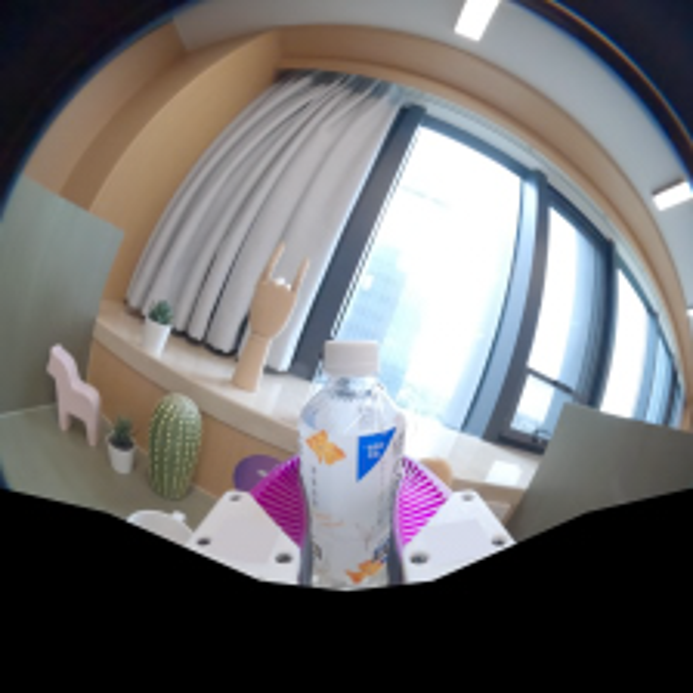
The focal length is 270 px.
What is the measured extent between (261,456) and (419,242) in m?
1.00

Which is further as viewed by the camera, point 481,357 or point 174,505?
point 481,357

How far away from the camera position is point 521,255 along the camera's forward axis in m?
1.04

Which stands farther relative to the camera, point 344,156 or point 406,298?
point 406,298

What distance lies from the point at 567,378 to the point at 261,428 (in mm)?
1463

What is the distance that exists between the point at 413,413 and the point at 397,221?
0.81m

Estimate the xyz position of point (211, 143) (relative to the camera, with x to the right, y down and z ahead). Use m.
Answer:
(-0.536, -0.799, 0.732)

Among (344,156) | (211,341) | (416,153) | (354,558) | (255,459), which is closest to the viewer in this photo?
(354,558)

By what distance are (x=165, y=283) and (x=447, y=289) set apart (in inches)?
40.76

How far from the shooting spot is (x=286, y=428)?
0.39 m

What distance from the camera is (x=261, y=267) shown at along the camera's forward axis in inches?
27.22

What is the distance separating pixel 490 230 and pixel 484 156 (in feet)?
1.53

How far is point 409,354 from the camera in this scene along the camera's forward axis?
1.07m

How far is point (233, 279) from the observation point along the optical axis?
68.0 cm

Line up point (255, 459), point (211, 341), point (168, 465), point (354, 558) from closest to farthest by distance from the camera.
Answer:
point (354, 558) < point (168, 465) < point (255, 459) < point (211, 341)

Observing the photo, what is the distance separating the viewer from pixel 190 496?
35.8cm

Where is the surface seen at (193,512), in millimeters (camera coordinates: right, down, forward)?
(-254, 274, 325)

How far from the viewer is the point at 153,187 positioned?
59.7cm

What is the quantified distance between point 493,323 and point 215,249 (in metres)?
1.14

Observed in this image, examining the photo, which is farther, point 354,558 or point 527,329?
point 527,329

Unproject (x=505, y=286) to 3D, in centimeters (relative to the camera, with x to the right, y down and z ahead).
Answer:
(74.9, -28.1, 110.1)

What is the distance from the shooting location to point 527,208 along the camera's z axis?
103.1 centimetres

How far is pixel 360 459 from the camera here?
0.316ft
